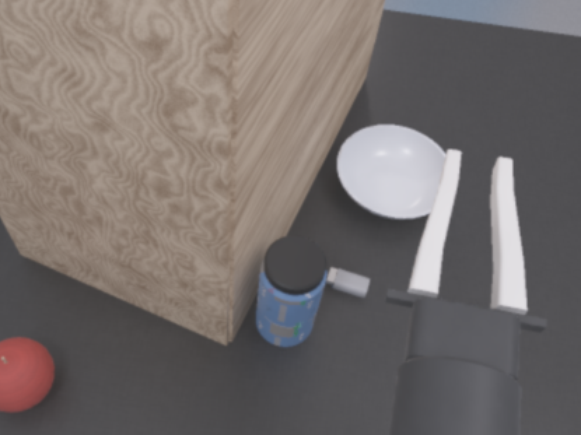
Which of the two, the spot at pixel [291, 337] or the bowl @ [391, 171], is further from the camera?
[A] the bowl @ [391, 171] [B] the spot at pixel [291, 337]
A
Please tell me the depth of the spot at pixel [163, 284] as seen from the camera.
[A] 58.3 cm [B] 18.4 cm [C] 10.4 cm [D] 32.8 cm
A
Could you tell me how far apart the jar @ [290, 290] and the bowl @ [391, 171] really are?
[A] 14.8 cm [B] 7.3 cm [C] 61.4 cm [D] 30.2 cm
D
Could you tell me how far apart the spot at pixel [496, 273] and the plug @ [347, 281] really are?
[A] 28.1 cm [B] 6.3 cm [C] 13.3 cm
A
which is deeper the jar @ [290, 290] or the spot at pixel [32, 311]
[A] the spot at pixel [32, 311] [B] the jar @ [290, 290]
A
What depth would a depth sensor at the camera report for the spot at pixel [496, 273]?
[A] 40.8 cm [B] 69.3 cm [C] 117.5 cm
A
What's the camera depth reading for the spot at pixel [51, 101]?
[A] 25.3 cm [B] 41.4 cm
B
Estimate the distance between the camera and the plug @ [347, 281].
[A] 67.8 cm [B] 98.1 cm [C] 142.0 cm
A
